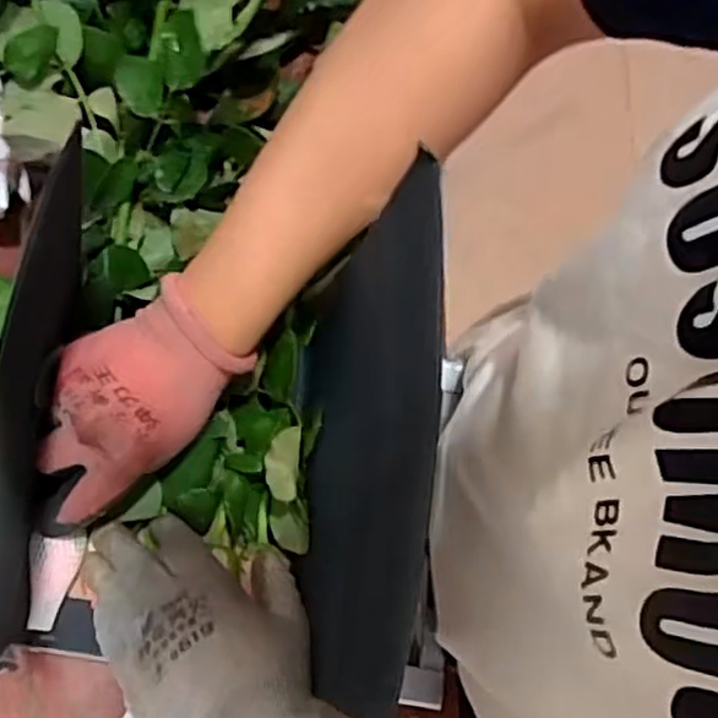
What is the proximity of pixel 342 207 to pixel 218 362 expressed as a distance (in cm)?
9.9

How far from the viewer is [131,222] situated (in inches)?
18.81

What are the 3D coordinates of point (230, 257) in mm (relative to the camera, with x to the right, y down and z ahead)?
(-65, -49, 375)

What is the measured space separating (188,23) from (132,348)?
0.663 feet

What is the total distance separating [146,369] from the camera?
1.238 ft

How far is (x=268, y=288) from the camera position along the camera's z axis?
1.259ft

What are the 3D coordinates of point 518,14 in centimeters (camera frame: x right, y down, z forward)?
(5.7, -13.2, 33.2)

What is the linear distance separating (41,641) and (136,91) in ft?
1.070

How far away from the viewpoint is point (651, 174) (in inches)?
10.82

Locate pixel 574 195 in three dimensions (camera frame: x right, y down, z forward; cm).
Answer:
(17.3, -13.5, 72.5)

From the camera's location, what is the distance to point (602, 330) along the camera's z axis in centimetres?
30.1

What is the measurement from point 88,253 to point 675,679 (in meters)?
0.370

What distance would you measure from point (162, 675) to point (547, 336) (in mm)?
226

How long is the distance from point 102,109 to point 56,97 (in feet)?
0.095

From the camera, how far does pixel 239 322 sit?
1.275 ft

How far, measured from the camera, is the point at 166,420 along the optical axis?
378 millimetres

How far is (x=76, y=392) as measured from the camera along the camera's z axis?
362 mm

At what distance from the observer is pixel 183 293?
1.267 feet
